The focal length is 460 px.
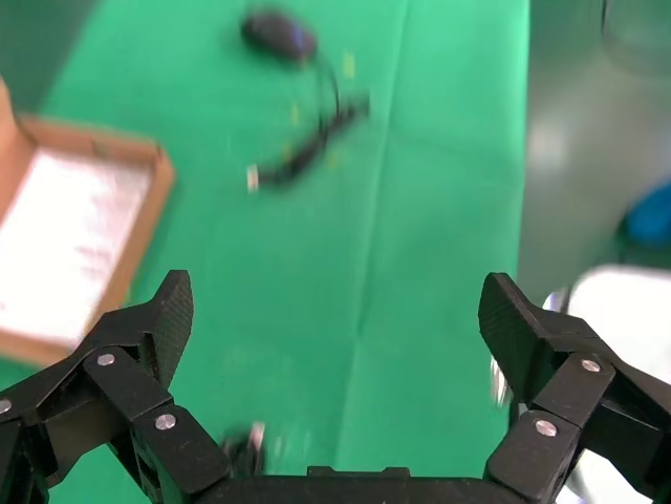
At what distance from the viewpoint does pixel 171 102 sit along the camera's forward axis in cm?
59.7

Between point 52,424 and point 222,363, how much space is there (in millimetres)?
370

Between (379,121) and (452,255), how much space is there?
206 millimetres

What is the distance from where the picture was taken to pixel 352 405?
1.439 ft

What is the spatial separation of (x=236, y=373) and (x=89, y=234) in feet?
0.776

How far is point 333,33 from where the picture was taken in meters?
0.668

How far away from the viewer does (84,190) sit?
52.6cm

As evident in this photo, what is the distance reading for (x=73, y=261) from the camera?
0.487m

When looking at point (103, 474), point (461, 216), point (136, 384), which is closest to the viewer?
point (136, 384)

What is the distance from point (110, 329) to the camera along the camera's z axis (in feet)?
0.388

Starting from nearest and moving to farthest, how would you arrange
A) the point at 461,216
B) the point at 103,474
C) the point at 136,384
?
the point at 136,384, the point at 103,474, the point at 461,216

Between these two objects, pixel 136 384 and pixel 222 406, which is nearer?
pixel 136 384

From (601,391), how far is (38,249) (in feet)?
1.811

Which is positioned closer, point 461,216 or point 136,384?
point 136,384

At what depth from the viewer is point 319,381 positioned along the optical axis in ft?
1.467

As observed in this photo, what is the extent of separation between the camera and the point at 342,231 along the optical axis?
52.1cm

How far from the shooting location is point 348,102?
0.607 metres

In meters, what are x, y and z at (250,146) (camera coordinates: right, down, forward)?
(-0.108, -0.133, 0.572)

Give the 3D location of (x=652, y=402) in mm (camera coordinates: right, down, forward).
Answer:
(67, 32, 99)

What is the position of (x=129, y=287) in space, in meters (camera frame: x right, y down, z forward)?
(-0.221, 0.038, 0.477)

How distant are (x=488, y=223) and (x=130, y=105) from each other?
478 millimetres

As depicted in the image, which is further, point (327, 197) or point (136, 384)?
point (327, 197)

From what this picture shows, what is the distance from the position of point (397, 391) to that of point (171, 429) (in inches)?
15.30
